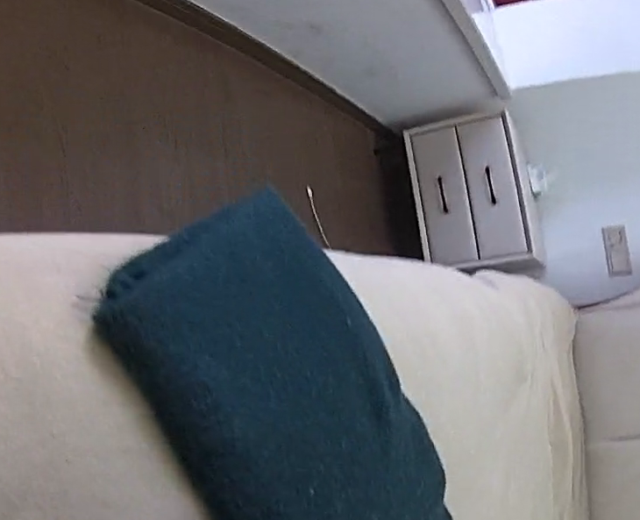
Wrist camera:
Comparing point (26, 255) with point (541, 218), the object at greater depth is point (541, 218).
Of point (637, 96) and point (371, 367), the one sitting further away is point (637, 96).
Depth comparison of point (609, 439) and point (13, 80): the farther is point (609, 439).
The picture puts point (432, 143) at a depth of 1.66 m.
